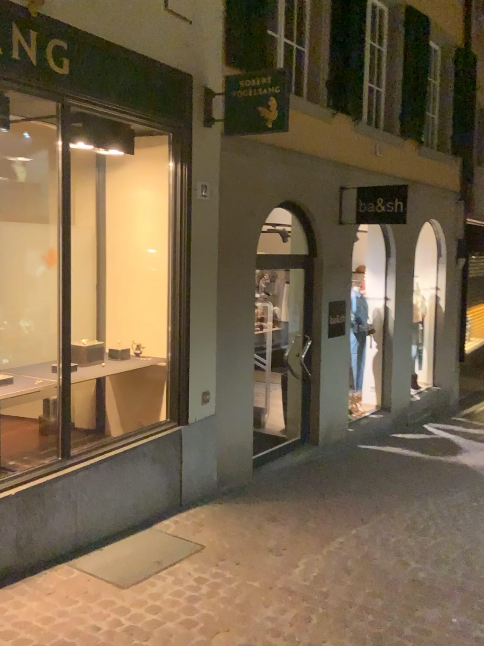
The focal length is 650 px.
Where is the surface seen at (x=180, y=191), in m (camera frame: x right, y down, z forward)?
(-0.48, -1.02, 4.97)

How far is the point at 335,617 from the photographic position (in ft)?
11.5

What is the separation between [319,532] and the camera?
15.4ft

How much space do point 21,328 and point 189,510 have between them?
6.12 feet

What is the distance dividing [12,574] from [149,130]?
9.79ft

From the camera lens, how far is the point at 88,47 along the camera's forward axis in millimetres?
3928

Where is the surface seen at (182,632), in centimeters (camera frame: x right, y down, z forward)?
(-29, 151, 326)

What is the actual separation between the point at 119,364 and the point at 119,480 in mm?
816

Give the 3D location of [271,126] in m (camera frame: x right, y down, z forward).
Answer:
(0.22, -1.48, 4.82)

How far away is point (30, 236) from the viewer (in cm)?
463

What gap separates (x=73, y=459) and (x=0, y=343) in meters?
0.97

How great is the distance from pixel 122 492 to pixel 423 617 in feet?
6.94

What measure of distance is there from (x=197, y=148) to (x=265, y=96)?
25.1 inches

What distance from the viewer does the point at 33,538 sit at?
388cm

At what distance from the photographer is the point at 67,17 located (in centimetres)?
375

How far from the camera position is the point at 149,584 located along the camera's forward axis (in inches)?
148

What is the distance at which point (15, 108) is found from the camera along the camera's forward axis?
3.72m

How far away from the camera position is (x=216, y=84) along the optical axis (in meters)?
4.91
